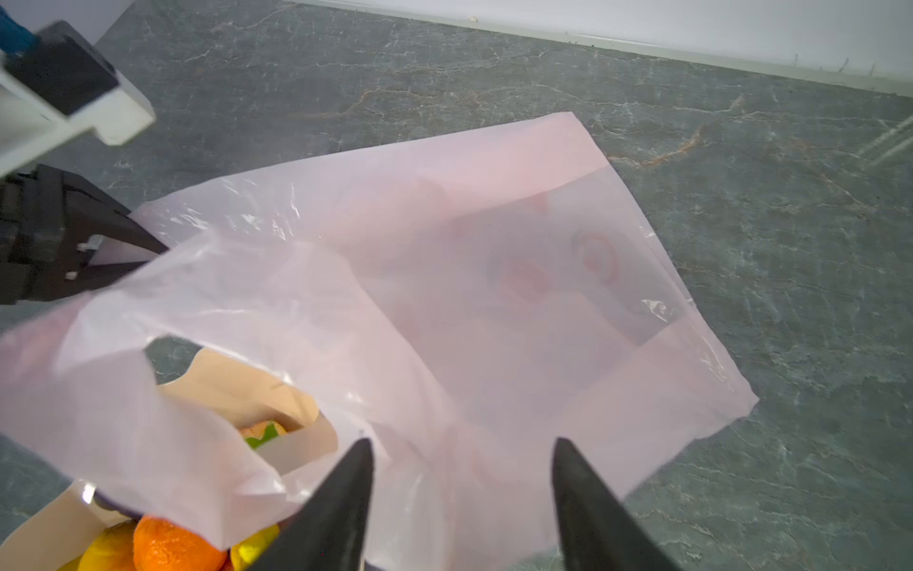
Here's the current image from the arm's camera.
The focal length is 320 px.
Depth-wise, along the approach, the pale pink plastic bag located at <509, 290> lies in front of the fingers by 7.8 in.
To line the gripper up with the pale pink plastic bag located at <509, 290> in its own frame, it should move 1.8 in right and 2.1 in down.
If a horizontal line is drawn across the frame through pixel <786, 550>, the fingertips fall above it.
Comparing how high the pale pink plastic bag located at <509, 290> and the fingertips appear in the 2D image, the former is higher.
